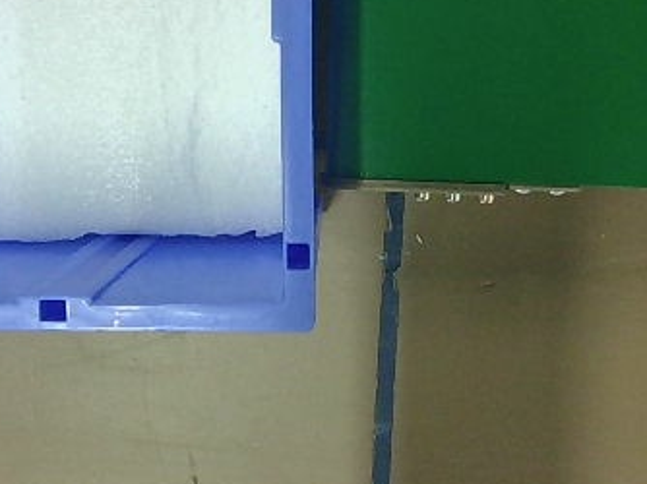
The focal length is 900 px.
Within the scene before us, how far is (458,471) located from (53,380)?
8.96 inches

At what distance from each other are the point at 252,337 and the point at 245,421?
0.047 meters

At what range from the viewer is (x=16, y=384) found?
49.5 cm

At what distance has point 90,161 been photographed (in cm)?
44.1

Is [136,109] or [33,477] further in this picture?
[33,477]

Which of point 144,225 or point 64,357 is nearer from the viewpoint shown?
point 144,225

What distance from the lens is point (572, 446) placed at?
1.624 feet

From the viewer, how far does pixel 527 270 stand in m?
0.478

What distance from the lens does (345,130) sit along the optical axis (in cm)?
39.6

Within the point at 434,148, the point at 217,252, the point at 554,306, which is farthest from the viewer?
the point at 554,306

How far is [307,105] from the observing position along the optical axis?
33.3 centimetres

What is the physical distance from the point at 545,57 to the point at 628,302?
0.158m

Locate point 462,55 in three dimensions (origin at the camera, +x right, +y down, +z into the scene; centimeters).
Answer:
(6.0, -8.1, 39.0)

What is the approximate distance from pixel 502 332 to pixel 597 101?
144mm

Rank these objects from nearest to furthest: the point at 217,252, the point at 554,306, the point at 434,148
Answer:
1. the point at 434,148
2. the point at 217,252
3. the point at 554,306

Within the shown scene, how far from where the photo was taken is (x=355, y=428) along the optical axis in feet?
1.626

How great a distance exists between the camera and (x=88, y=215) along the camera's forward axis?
44.5 cm

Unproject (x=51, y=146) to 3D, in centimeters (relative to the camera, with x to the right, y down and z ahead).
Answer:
(-13.5, -4.8, 44.0)

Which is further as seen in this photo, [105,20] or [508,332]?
[508,332]

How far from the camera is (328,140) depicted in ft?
1.303

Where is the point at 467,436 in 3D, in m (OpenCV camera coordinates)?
(0.078, 0.105, 0.495)

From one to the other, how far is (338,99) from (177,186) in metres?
0.099

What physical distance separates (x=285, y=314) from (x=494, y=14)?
0.159 meters
